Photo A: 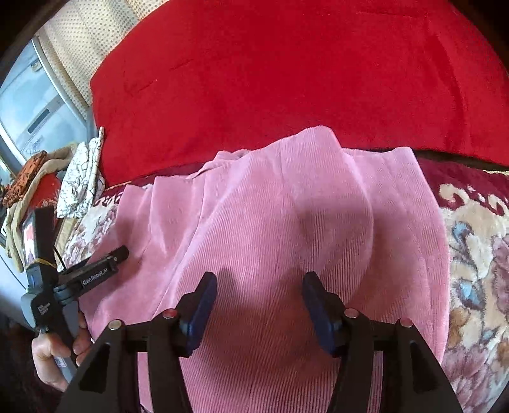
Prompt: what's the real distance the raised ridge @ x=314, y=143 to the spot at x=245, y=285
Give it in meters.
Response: 0.114 m.

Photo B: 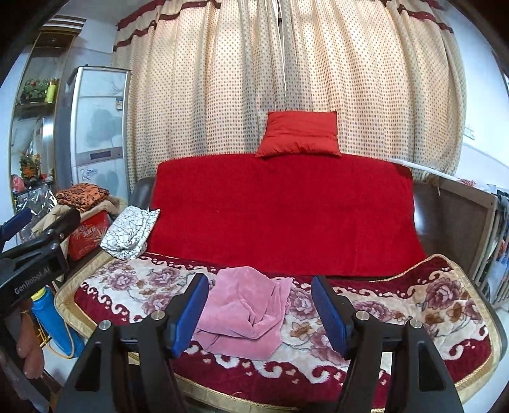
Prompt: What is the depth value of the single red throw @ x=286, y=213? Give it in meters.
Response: 0.811 m.

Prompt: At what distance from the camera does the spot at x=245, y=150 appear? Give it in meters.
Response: 1.102 m.

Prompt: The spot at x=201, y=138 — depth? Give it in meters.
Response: 1.120 m.

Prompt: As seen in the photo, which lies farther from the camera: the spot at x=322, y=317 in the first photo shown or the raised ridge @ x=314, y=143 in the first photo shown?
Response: The raised ridge @ x=314, y=143 in the first photo shown.

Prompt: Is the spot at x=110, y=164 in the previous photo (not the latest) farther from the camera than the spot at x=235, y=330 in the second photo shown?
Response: Yes.

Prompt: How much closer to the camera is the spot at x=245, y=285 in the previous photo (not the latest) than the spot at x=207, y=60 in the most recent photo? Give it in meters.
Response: 0.791 m.

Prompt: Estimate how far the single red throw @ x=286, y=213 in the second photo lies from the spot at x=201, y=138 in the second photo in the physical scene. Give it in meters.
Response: 0.750 m.

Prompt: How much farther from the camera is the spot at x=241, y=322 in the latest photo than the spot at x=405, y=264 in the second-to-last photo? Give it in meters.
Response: 0.261 m.

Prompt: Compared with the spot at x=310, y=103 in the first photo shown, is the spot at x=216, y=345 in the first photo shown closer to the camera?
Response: Yes.

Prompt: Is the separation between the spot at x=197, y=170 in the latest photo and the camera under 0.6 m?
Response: No.

